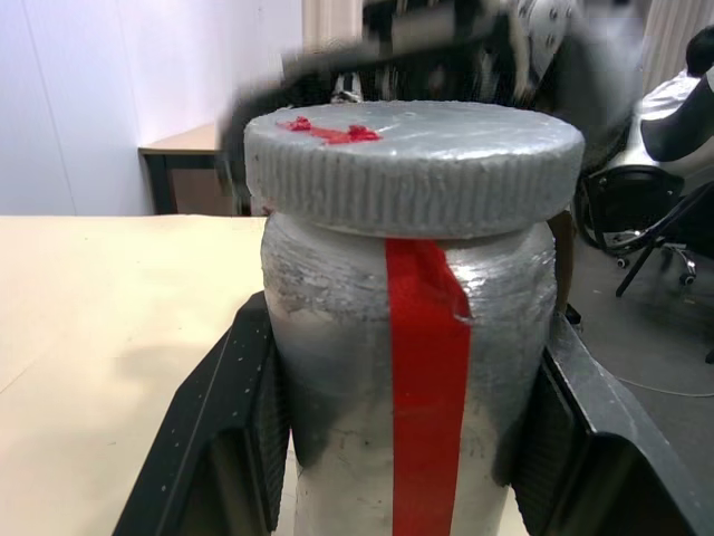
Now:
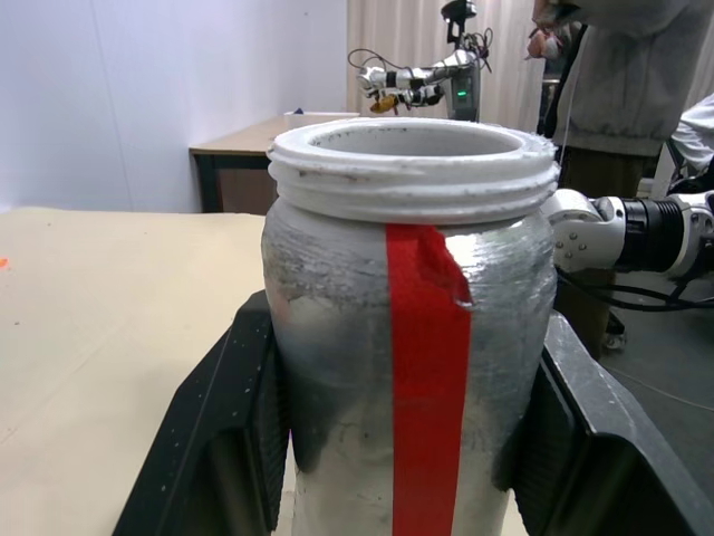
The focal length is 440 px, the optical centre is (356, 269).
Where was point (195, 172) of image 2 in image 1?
[146, 173]
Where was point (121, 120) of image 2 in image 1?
[59, 118]
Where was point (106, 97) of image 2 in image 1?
[42, 94]
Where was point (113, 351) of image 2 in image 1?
[49, 368]
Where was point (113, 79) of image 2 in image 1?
[48, 74]
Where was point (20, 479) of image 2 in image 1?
out of view
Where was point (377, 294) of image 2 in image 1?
moved
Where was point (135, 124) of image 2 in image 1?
[76, 123]
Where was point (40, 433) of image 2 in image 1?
out of view
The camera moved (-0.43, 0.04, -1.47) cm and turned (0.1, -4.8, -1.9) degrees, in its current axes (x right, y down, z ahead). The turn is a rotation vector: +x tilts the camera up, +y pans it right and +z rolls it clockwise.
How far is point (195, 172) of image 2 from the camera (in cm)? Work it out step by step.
Same point in image 1: (146, 173)
Lens distortion: small
With the camera's turn undone = (146, 173) rotated by (-0.1, 4.8, 1.9) degrees = (193, 171)
Parallax in x = 193 - 195 = -2 px, too small to triangulate
Depth by eye ≈ 109.6 cm
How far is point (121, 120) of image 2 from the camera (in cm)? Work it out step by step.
Same point in image 1: (59, 118)
Lens distortion: small
With the camera's turn undone = (59, 118) rotated by (-0.1, 4.8, 1.9) degrees = (115, 118)
Parallax in x = 115 - 121 = -6 px, too small to triangulate
Depth by eye ≈ 86.2 cm
